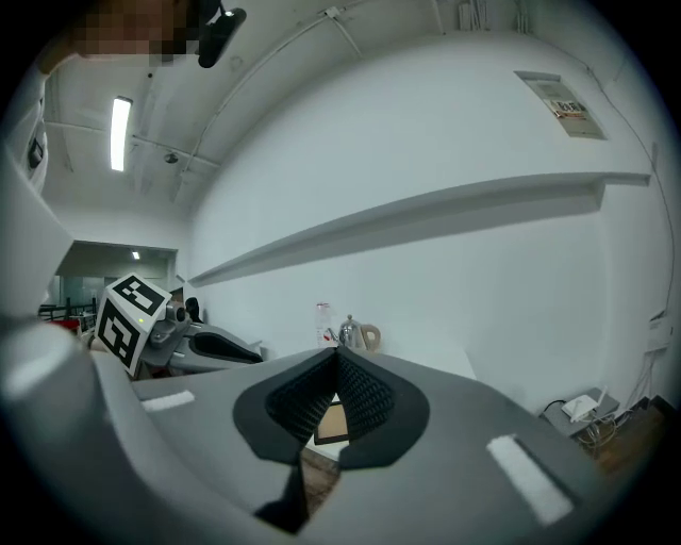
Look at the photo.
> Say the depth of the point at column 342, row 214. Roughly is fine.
approximately 73 centimetres
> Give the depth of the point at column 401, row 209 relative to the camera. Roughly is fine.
approximately 69 centimetres
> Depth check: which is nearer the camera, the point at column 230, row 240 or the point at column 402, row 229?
the point at column 402, row 229
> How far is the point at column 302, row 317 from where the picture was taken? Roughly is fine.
approximately 103 centimetres
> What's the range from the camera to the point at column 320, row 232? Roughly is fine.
approximately 91 centimetres
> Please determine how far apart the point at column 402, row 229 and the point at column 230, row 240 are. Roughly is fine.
approximately 144 centimetres
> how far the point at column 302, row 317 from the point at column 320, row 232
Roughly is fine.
approximately 56 centimetres
